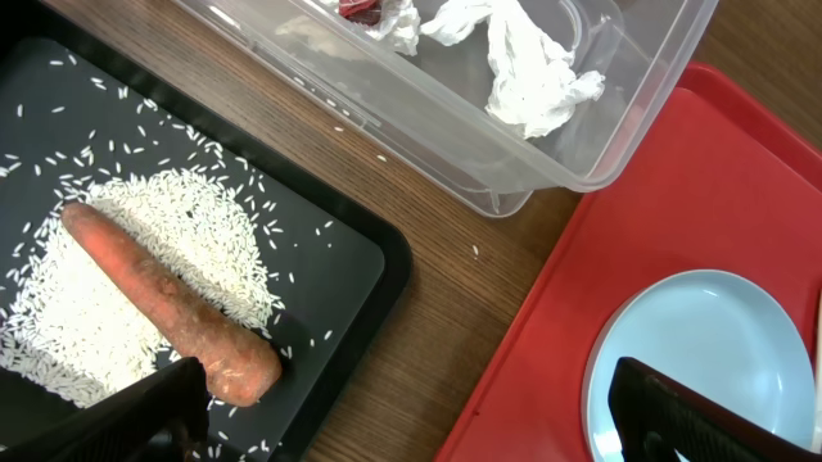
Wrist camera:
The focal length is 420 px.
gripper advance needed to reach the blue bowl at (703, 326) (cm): 17.3
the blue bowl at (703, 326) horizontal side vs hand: right
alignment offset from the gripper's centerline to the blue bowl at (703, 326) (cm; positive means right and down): 21.5, 12.4
